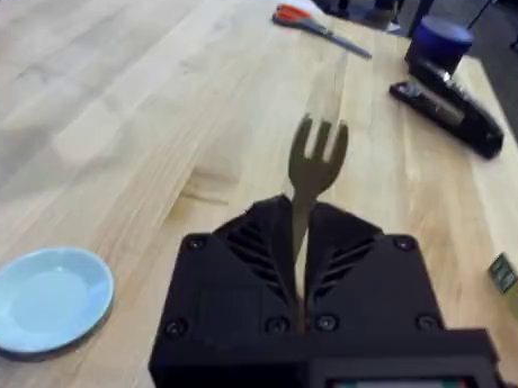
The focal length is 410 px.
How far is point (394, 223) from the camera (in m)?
0.422
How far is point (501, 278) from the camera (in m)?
0.383
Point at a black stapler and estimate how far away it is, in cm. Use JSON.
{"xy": [432, 95], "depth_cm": 59.8}
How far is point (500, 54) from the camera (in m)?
3.696
